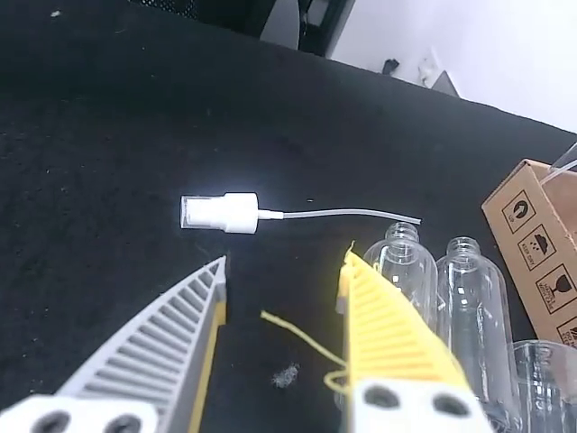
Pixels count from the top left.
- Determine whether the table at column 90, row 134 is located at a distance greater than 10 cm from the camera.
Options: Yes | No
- Yes
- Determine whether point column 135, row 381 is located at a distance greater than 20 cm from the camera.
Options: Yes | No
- No
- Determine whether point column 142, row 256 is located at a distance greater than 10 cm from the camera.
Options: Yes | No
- Yes
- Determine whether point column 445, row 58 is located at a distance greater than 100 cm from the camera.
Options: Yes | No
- Yes
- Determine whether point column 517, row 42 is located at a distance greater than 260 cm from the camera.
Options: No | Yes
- No
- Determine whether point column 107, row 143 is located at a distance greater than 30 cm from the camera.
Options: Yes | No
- No
